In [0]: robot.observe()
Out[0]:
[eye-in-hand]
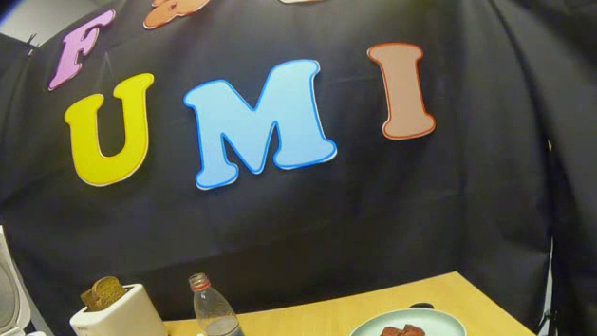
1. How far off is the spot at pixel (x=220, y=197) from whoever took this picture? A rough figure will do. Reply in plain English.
Seen from the camera, the spot at pixel (x=220, y=197) lies at a depth of 717 mm.
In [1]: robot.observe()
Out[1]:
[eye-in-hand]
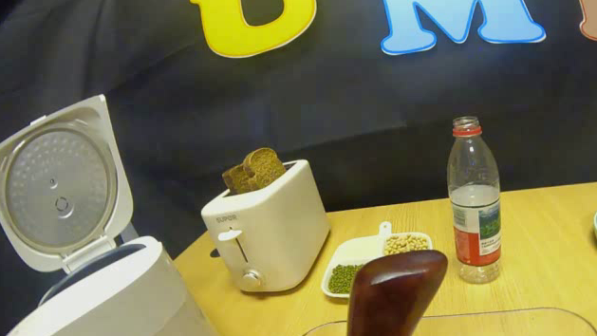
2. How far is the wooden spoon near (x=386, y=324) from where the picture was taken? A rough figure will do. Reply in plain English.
As far as I can tell, the wooden spoon near (x=386, y=324) is 74 mm from the camera.
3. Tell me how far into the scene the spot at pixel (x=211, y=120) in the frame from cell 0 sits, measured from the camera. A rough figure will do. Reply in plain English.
As far as I can tell, the spot at pixel (x=211, y=120) in the frame from cell 0 is 737 mm from the camera.
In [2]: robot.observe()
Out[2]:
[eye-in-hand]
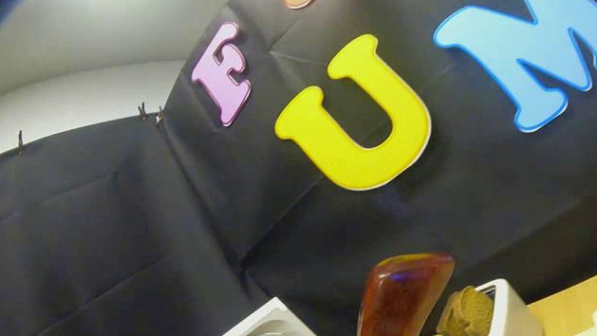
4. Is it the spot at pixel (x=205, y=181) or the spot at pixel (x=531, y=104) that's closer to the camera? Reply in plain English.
From the camera's viewpoint, the closer of the spot at pixel (x=205, y=181) and the spot at pixel (x=531, y=104) is the spot at pixel (x=531, y=104).
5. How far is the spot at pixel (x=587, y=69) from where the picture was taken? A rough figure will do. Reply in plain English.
Along the camera's viewing axis, the spot at pixel (x=587, y=69) is 331 mm out.
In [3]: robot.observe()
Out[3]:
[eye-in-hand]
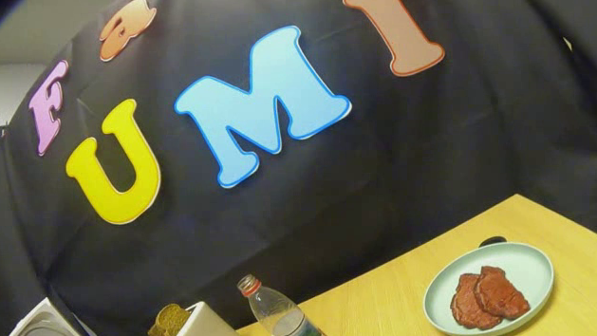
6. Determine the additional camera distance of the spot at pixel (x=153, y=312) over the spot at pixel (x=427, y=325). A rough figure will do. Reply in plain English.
Taking the spot at pixel (x=427, y=325) as the reference, the spot at pixel (x=153, y=312) is farther away by 420 mm.
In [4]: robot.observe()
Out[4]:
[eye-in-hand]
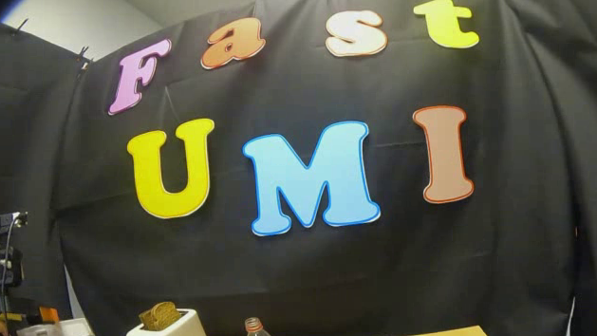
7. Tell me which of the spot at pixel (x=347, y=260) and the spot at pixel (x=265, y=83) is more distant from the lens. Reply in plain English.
Of the spot at pixel (x=347, y=260) and the spot at pixel (x=265, y=83), the one sitting further away is the spot at pixel (x=265, y=83).
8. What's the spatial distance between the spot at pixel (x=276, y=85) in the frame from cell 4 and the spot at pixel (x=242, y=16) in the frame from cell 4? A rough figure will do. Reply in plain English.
Measured in 3D, the distance from the spot at pixel (x=276, y=85) in the frame from cell 4 to the spot at pixel (x=242, y=16) in the frame from cell 4 is 414 mm.
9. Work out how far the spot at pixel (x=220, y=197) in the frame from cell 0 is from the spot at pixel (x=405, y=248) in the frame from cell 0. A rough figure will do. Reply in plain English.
The spot at pixel (x=405, y=248) in the frame from cell 0 lies at a distance from the spot at pixel (x=220, y=197) in the frame from cell 0 of about 471 mm.
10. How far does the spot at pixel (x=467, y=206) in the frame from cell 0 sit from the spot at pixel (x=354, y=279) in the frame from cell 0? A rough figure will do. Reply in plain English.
From the spot at pixel (x=354, y=279) in the frame from cell 0 to the spot at pixel (x=467, y=206) in the frame from cell 0 it is 359 mm.
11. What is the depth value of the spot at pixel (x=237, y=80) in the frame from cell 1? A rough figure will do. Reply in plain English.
The spot at pixel (x=237, y=80) in the frame from cell 1 appears at a camera distance of 686 mm.
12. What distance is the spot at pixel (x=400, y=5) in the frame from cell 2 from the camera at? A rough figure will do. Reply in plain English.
The spot at pixel (x=400, y=5) in the frame from cell 2 is at a depth of 540 mm.
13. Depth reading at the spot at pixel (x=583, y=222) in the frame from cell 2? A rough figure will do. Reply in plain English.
Relative to the camera, the spot at pixel (x=583, y=222) in the frame from cell 2 sits at a depth of 369 mm.
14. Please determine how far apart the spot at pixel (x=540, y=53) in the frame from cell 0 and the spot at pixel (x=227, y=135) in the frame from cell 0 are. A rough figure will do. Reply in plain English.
Going straight from the spot at pixel (x=540, y=53) in the frame from cell 0 to the spot at pixel (x=227, y=135) in the frame from cell 0 covers 821 mm.
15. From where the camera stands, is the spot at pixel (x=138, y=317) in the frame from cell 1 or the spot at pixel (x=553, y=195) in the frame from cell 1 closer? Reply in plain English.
Out of the spot at pixel (x=138, y=317) in the frame from cell 1 and the spot at pixel (x=553, y=195) in the frame from cell 1, closest to the camera is the spot at pixel (x=138, y=317) in the frame from cell 1.
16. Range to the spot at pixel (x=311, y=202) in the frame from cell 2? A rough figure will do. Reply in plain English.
The spot at pixel (x=311, y=202) in the frame from cell 2 sits 757 mm from the camera.
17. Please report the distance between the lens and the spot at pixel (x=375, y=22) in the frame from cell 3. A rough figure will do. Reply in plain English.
As far as I can tell, the spot at pixel (x=375, y=22) in the frame from cell 3 is 631 mm from the camera.
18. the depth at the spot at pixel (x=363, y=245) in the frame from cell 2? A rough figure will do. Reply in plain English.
The spot at pixel (x=363, y=245) in the frame from cell 2 lies at roughly 686 mm from the camera.
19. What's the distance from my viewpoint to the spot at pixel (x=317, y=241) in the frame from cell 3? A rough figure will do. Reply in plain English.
The estimated depth of the spot at pixel (x=317, y=241) in the frame from cell 3 from the camera is 671 mm.
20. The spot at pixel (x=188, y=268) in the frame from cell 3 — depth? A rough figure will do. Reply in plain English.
The depth of the spot at pixel (x=188, y=268) in the frame from cell 3 is 733 mm.
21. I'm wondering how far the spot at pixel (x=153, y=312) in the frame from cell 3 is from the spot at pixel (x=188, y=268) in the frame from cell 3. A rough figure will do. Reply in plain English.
The Euclidean distance from the spot at pixel (x=188, y=268) in the frame from cell 3 to the spot at pixel (x=153, y=312) in the frame from cell 3 measures 255 mm.
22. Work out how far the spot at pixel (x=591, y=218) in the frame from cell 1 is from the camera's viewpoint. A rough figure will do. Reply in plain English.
The spot at pixel (x=591, y=218) in the frame from cell 1 appears at a camera distance of 319 mm.
